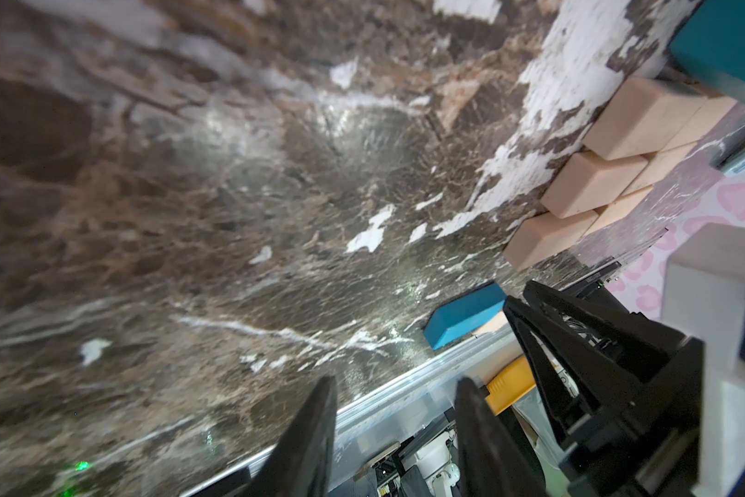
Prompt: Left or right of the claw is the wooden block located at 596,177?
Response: Confirmed: right.

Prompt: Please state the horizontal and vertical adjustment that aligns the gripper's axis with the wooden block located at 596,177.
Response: Move 0.092m right and 0.040m up.

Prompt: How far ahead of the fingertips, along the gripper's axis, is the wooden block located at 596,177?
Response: Something like 0.073m.

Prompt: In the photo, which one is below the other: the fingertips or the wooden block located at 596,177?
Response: In the photo, the fingertips are below the wooden block located at 596,177.

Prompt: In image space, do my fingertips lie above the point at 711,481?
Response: Yes.

